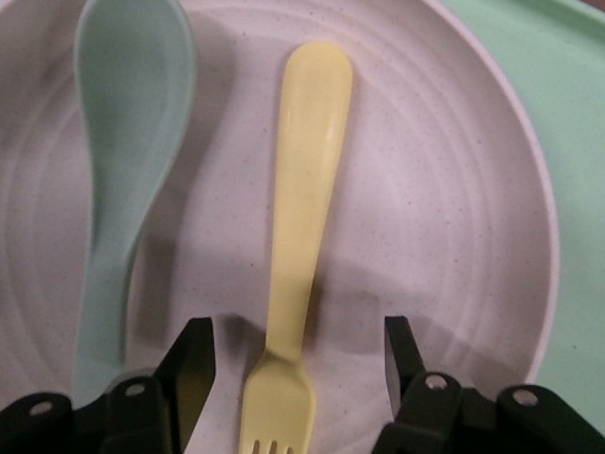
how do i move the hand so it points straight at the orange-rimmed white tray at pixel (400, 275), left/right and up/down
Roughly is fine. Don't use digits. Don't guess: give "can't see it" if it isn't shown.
can't see it
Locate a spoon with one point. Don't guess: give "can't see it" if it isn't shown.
(124, 165)
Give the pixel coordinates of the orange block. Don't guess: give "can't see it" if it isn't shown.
can't see it
